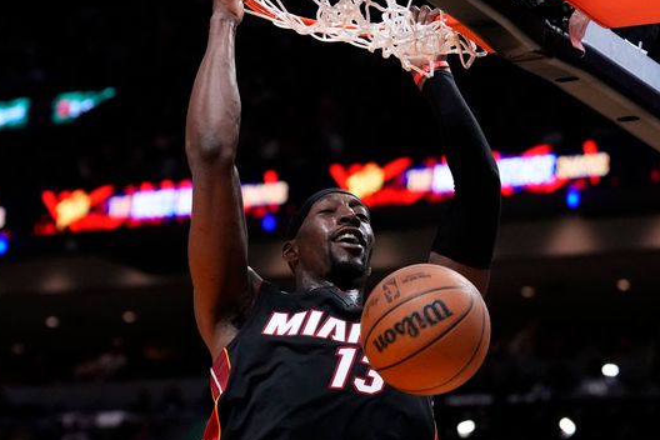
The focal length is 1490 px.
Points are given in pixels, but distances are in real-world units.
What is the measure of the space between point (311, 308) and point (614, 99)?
1.04 m

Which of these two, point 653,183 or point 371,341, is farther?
point 653,183

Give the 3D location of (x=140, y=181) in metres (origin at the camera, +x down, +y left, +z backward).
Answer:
(-0.45, 2.22, -17.55)

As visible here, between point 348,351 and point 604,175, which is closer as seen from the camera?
point 348,351

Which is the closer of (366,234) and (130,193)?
(366,234)

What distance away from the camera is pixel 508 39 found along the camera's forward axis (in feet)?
12.4

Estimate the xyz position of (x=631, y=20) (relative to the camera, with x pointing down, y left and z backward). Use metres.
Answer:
(-0.51, -0.78, -3.84)

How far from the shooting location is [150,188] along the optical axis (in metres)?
17.5

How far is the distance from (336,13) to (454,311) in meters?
1.22

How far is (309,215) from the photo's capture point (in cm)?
452

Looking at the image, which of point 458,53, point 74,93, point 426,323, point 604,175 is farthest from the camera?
point 74,93

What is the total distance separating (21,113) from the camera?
24.0 m

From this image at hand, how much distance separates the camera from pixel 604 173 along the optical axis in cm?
1516

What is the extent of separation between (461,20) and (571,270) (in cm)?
1430

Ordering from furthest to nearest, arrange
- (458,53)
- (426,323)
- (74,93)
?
1. (74,93)
2. (458,53)
3. (426,323)

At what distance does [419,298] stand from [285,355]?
1.64ft

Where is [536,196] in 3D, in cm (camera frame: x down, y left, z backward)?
(-24, -217, -1563)

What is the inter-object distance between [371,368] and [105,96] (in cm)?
1886

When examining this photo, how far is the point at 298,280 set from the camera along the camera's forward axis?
4.54 metres

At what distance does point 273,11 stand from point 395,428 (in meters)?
1.41

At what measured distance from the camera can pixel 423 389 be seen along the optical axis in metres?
3.82

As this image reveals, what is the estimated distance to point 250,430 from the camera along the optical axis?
4.02 meters

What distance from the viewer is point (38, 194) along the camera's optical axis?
1803 cm
